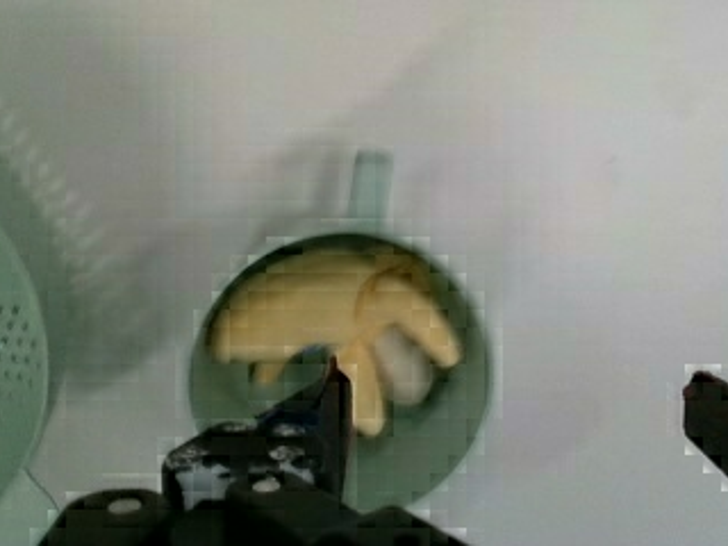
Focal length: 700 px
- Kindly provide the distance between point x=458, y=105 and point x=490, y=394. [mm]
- That's roughly 139 mm.
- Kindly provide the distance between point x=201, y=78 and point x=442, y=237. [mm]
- That's roughly 141 mm.
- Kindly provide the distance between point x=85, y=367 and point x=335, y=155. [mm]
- That's roughly 159 mm.
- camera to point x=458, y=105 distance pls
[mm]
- It's 339 mm away.
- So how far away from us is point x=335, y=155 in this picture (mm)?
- I'd say 341 mm.
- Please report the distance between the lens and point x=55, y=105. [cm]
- The depth is 34.2 cm.
